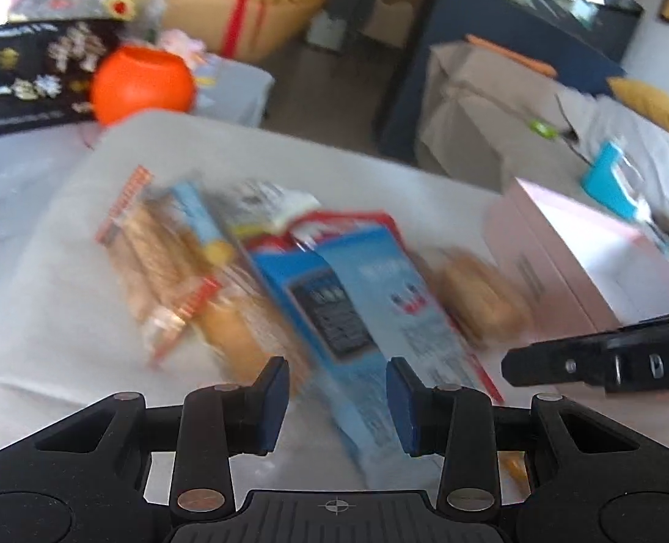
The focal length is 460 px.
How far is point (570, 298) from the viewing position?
0.291 metres

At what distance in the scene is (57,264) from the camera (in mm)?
225

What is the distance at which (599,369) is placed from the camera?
122 mm

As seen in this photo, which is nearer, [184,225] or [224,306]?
[224,306]

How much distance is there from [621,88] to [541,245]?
160.4cm

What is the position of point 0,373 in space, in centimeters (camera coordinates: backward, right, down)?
(-16.2, -15.0, 4.7)

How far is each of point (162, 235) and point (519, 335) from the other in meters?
0.231

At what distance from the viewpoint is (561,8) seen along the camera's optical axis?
1729mm

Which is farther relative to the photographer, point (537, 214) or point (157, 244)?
point (537, 214)

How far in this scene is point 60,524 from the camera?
5.0cm

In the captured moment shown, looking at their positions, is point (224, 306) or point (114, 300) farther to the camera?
point (114, 300)

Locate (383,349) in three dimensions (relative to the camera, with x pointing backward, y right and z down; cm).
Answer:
(-22.2, 2.4, 3.8)

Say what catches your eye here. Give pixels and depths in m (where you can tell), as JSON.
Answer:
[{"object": "white tray", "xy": [28, 281], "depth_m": 0.210}, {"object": "pink box", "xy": [578, 257]}, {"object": "round bun", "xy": [486, 294], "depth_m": 0.283}, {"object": "blue snack box", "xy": [364, 324], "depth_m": 0.227}]

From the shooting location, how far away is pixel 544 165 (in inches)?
44.11

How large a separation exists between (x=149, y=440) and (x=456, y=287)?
9.22 inches

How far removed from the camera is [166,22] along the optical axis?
4.838ft

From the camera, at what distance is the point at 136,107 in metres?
0.530

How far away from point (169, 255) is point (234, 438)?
5.19 inches
